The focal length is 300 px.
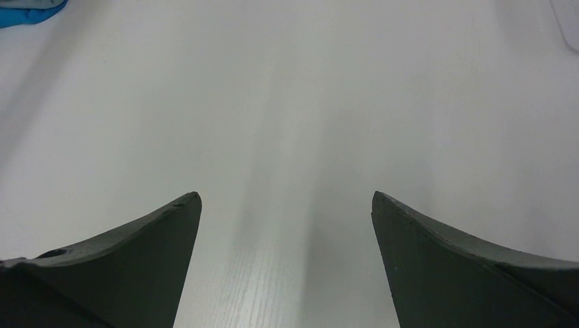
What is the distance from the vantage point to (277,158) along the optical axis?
0.26 m

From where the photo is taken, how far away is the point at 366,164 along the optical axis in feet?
0.79

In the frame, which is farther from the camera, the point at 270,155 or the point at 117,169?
the point at 117,169

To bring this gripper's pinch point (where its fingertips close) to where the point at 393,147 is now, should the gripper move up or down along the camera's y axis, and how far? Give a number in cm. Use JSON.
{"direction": "up", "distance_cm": 3.2}

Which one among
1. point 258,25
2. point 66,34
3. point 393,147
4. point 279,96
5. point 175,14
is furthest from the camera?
point 66,34

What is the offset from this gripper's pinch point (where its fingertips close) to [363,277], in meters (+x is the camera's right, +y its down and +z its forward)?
(0.054, 0.062, 0.057)

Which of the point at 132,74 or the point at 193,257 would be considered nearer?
the point at 193,257

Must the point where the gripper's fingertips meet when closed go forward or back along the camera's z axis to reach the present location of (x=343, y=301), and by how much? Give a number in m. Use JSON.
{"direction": "forward", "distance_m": 0.054}

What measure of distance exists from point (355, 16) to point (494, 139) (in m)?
0.18

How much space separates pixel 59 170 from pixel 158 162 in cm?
12.8

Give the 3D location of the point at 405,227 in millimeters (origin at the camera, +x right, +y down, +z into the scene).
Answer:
(43, 22, 106)

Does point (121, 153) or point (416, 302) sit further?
point (121, 153)

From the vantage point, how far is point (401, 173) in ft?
0.75

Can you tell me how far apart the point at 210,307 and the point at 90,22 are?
448mm

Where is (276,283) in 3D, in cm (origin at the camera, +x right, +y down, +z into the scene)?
(-0.8, 8.8, 21.9)

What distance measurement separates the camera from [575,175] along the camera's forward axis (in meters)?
0.20

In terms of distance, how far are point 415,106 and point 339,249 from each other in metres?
0.14

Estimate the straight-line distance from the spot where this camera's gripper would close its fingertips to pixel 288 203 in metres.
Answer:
0.09

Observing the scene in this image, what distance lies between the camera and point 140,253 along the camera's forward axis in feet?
0.29

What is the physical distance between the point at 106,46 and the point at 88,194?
0.22 meters

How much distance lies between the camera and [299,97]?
282 mm

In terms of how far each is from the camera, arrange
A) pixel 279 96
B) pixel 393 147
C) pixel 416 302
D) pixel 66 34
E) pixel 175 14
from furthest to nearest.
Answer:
pixel 66 34, pixel 175 14, pixel 279 96, pixel 393 147, pixel 416 302

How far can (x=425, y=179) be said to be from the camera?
0.22 metres

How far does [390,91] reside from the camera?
261mm

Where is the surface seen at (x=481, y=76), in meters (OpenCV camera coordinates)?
(0.162, -0.075, 0.246)

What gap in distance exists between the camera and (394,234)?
11.9 cm

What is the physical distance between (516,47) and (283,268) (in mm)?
268
